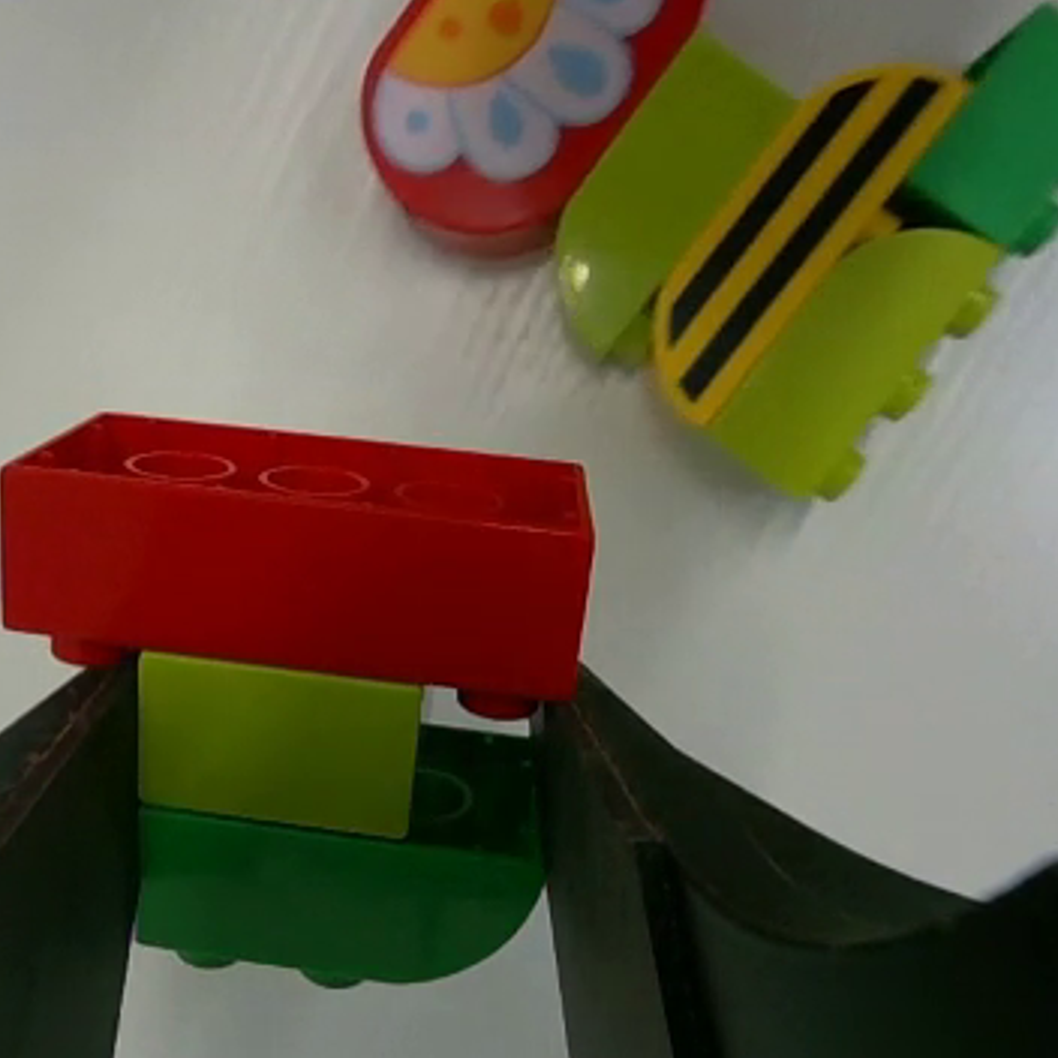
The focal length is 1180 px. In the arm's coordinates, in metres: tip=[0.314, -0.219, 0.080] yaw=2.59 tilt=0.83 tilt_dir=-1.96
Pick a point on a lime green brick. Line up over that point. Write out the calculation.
Lime green brick: pixel (275, 743)
Going straight down, the gripper lands at: (342, 679)
Offset right in the picture ~ -0.004 m
Offset up in the picture ~ -0.003 m
Picture right, in the arm's axes = (cos(yaw), sin(yaw)) = (cos(2.59), sin(2.59)) = (-0.852, 0.524)
Picture up, in the arm's axes = (-sin(yaw), cos(yaw)) = (-0.524, -0.852)
Move = offset right * picture right + offset up * picture up = -0.004 * (-0.852, 0.524) + (-0.003) * (-0.524, -0.852) = (0.005, 0.000) m
Target = tip + move = (0.314, -0.219) + (0.005, 0.000) = (0.319, -0.219) m
Length of the move = sqrt(0.005**2 + 0.000**2) = 0.005 m
Lined up before the move (within 0.02 m)? 0.005 < 0.02, so yes
